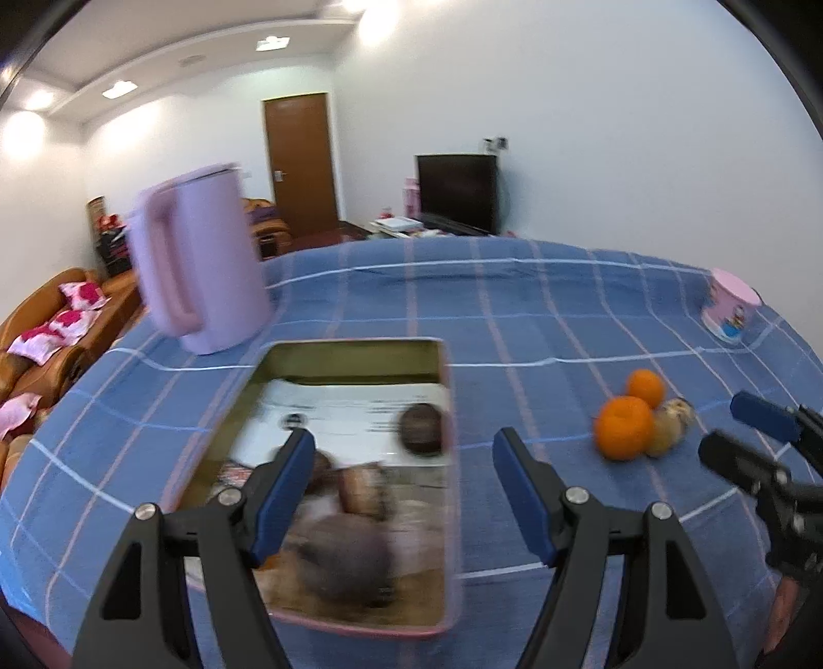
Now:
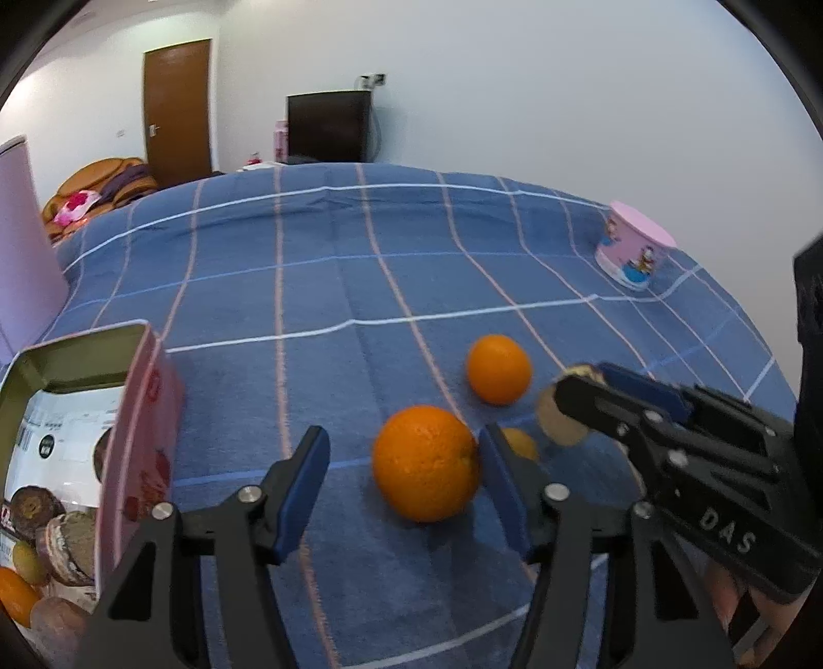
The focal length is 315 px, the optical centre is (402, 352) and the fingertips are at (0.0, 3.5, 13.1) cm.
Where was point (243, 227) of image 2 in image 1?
[447, 282]
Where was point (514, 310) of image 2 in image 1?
[649, 358]
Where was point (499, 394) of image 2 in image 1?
[649, 402]
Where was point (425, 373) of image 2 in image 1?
[602, 393]
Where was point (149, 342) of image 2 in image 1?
[448, 354]
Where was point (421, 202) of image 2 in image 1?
[579, 275]
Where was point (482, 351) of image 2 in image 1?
[637, 378]
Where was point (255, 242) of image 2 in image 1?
[461, 295]
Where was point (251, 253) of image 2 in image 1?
[459, 304]
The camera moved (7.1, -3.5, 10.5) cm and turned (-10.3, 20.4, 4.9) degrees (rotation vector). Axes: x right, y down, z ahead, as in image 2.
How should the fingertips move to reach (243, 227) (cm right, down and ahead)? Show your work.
Match in image 1: (447, 282)
Lens distortion: too large to triangulate
Depth ≈ 25.8 cm
Right of the camera ≈ -15.4 cm
Down from the camera ≈ -12.0 cm
From the fingertips = (right, down, depth) − fingertips = (-15.4, -12.0, 25.8) − (0.0, 3.5, 13.1) = (-15.4, -15.5, 12.7) cm
Would closing now pinch that exact spot? no
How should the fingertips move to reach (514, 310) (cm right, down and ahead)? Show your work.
Match in image 1: (649, 358)
Lens distortion: noticeable, but triangulation still works here
With the camera's turn undone = (649, 358) rotated by (10.3, -20.4, -4.9) degrees = (502, 291)
Disparity in y = 291 − 310 = -19 px
Pixels from centre = 291 − 352 = -61 px
Depth = (focal length × move down − pixels from centre × move ahead) / disparity = (315 × (-3.5) − (-61) × 10.5) / (-19) = (-1102.5 − (-640.5)) / (-19) = -462 / (-19) = 24.3 cm
Right of the camera ≈ 9.1 cm
Down from the camera ≈ -3.4 cm
From the fingertips = (right, down, depth) − fingertips = (9.1, -3.4, 24.3) − (0.0, 3.5, 13.1) = (9.1, -6.9, 11.2) cm
Would closing now pinch that exact spot? no
